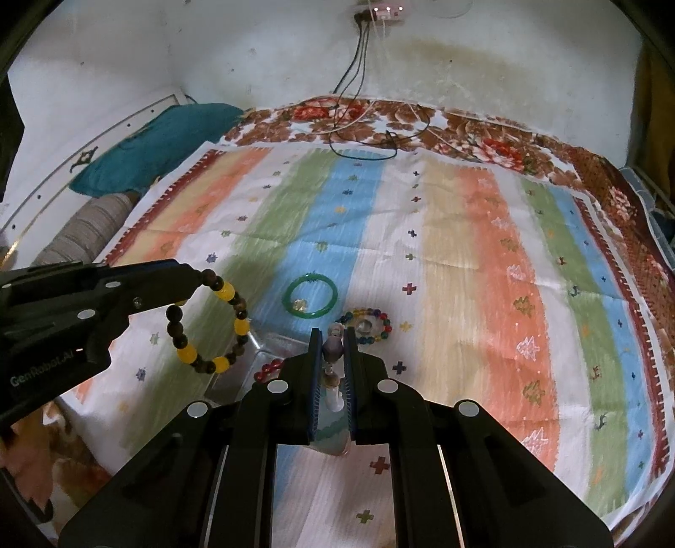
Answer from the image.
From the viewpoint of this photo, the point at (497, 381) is 10 inches away.
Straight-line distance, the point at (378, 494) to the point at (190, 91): 59 inches.
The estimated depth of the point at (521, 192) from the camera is 20 inches.
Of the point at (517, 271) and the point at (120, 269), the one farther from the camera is the point at (517, 271).
